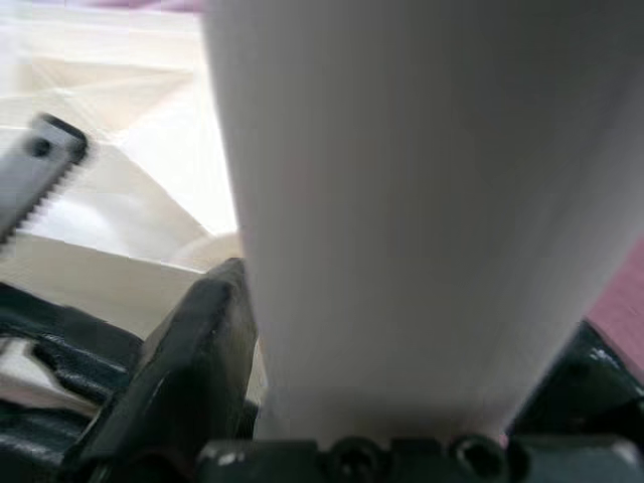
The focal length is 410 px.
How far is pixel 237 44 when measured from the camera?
0.056 metres

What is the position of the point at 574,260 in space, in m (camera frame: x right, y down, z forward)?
(0.037, 0.005, 0.059)

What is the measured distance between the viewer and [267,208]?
2.60 inches

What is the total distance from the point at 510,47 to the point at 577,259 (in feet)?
0.108

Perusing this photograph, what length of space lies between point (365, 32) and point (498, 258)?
35 mm

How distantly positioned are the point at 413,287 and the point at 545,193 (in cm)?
2.2

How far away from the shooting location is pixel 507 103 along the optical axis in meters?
0.048

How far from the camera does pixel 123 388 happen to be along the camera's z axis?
0.212 feet

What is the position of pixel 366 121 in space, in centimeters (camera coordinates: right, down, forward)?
(0.6, -1.3, 5.2)

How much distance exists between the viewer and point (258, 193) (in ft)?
0.217

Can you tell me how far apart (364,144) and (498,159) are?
0.017 metres

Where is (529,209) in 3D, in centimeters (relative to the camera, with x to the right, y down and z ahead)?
(2.8, -0.2, 5.4)

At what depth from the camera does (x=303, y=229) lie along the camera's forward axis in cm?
6.3

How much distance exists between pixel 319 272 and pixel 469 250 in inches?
0.91

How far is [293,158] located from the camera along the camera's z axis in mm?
59

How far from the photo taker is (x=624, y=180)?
5.4 cm

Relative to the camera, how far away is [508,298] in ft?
0.195
